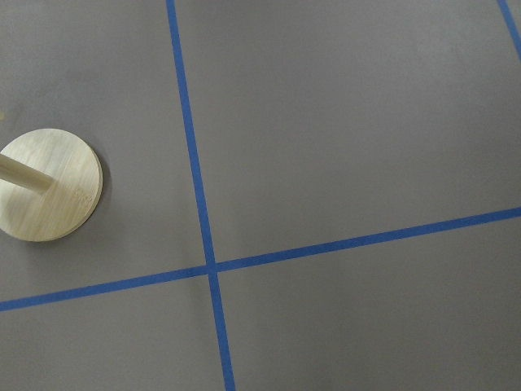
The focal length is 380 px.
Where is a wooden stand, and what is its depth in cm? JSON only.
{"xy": [51, 174], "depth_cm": 39.1}
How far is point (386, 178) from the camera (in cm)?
40.9
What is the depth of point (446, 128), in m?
0.417
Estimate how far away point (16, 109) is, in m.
0.406
